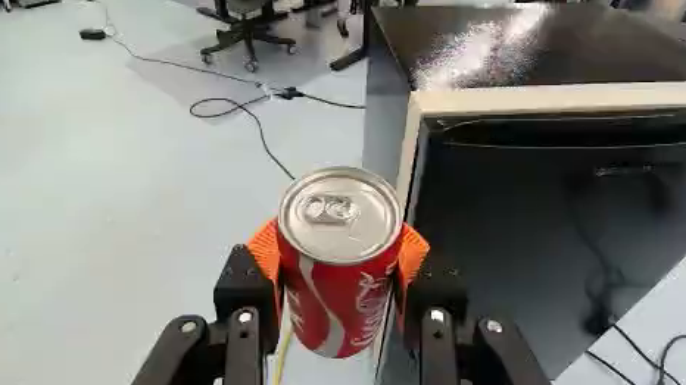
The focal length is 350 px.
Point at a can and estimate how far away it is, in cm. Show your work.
Pixel: (340, 221)
Endpoints: (281, 263), (396, 263)
Span in pixels = 396 - 281 = 115 px
Real span ≈ 5.2 cm
Depth = focal length × real span / span in pixels = 350 × 5.2 / 115 = 15.8 cm
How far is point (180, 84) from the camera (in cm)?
212.3
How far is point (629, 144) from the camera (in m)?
0.400
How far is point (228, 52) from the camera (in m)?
2.511
